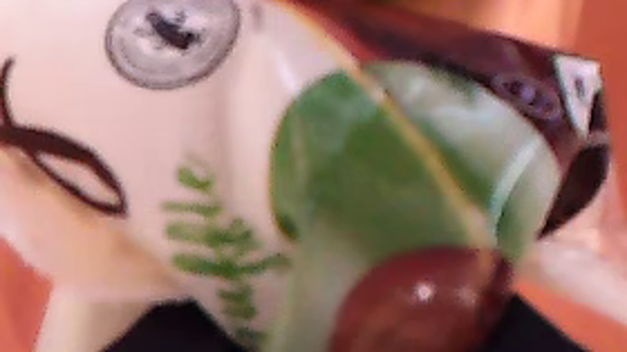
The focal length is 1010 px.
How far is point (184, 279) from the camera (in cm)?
9.3
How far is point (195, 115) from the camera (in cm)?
9.4
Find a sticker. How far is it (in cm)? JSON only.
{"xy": [169, 36], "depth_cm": 10.0}
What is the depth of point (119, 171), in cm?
9.4
